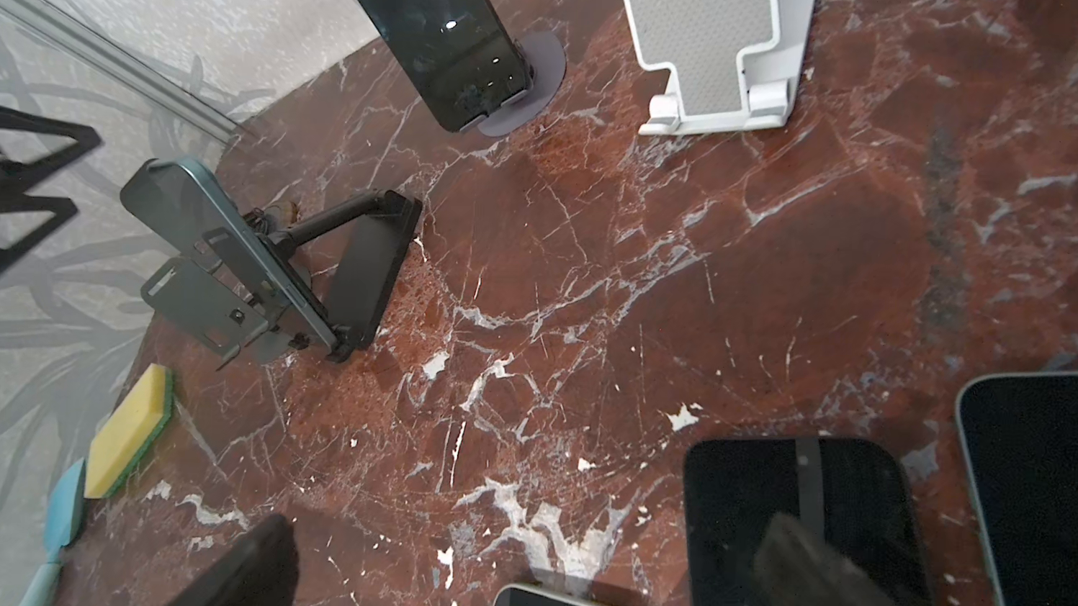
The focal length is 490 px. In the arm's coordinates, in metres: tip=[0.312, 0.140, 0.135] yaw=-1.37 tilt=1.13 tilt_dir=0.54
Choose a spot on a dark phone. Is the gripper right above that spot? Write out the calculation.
Dark phone: pixel (747, 499)
Going straight down, the gripper lands at: (706, 556)
Error right in the image ~ 0.019 m
Error up in the image ~ 0.017 m
Image right, in the arm's axes = (cos(yaw), sin(yaw)) = (cos(-1.37), sin(-1.37)) = (0.199, -0.980)
Image up, in the arm's axes = (-sin(yaw), cos(yaw)) = (0.980, 0.199)
Move = error right * image right + error up * image up = 0.019 * (0.199, -0.980) + 0.017 * (0.980, 0.199) = (0.020, -0.015) m
New position = tip + move = (0.312, 0.140) + (0.020, -0.015) = (0.332, 0.125) m
Length of the move = sqrt(0.020**2 + (-0.015)**2) = 0.025 m
Lined up (within 0.02 m)? 0.025 >= 0.02, so no
